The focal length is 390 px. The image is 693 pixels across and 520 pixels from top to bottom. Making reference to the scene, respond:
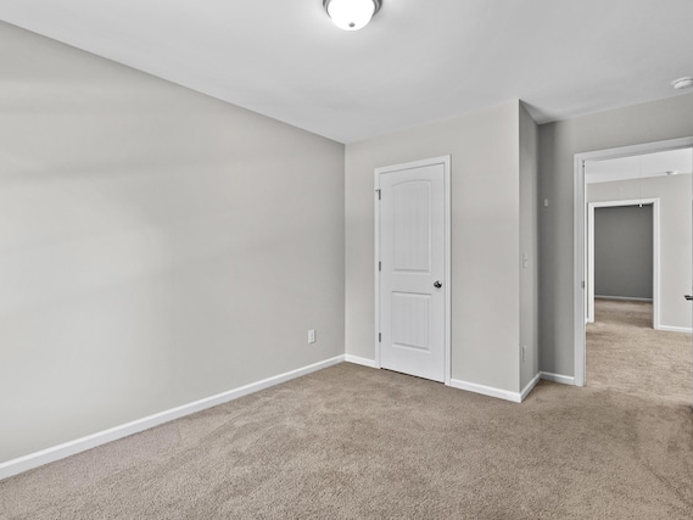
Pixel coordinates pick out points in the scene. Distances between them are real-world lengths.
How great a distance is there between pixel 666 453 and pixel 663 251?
16.1 ft

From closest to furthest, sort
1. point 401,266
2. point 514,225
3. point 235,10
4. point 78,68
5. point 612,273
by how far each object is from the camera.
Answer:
point 235,10, point 78,68, point 514,225, point 401,266, point 612,273

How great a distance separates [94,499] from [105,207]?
166 centimetres

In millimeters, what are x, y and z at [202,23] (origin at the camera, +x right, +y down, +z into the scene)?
(-790, -1300, 2128)

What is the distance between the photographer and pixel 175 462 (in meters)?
2.27

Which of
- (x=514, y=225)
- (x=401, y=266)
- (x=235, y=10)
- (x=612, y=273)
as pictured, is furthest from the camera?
(x=612, y=273)

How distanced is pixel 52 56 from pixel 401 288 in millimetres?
3208

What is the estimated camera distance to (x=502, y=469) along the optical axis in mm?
2189

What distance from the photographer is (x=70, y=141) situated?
2.33m

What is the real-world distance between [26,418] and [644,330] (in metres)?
7.32

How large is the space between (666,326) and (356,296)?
16.4 ft

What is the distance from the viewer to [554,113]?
348 centimetres

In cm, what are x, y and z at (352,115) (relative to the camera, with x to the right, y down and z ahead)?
(6, -131, 350)

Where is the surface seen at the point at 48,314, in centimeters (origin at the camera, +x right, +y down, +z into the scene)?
(-174, 32, 225)

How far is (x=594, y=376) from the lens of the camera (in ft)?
12.5

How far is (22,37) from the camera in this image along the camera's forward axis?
216 cm

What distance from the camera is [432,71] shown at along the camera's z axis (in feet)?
8.80

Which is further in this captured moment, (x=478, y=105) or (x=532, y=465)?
(x=478, y=105)

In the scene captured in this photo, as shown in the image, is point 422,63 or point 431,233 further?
point 431,233

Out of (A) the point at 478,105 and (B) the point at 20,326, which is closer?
(B) the point at 20,326

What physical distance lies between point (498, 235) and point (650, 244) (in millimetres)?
8023

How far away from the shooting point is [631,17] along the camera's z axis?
2.07m

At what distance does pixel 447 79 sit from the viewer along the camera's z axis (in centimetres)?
281
